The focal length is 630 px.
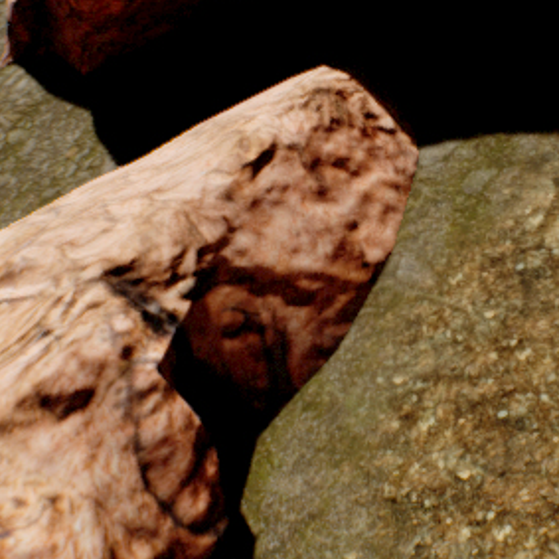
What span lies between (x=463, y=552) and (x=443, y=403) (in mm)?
2394

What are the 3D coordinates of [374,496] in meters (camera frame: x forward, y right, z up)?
(11.01, 1.66, -3.57)

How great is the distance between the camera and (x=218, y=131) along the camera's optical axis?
15260 millimetres

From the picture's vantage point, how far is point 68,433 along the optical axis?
10789 mm

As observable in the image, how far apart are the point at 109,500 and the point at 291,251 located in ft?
17.5

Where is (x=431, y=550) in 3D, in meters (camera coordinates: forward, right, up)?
(10.19, 2.43, -4.16)

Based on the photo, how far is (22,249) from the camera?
47.4 feet

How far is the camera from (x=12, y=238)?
15.7 meters

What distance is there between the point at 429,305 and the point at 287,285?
2.88 metres

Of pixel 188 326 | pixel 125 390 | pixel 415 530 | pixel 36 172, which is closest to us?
pixel 415 530

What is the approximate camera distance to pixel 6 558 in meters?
9.95

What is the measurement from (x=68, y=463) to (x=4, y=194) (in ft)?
40.8

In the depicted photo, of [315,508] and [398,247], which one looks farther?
[398,247]

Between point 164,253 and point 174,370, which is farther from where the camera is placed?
point 164,253

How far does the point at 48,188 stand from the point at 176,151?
5.99m

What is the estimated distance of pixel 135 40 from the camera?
22109 mm

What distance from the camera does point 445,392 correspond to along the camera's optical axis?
11.5 metres

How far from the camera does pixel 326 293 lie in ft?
43.3

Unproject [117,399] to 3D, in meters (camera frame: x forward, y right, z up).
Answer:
(11.22, -2.43, -1.83)

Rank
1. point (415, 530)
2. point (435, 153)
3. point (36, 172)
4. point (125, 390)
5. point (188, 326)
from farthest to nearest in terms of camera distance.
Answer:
point (36, 172) > point (435, 153) > point (188, 326) > point (125, 390) > point (415, 530)

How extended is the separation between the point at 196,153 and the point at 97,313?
4483 millimetres

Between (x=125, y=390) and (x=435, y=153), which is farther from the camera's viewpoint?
(x=435, y=153)

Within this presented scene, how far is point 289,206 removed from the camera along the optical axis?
13.6m
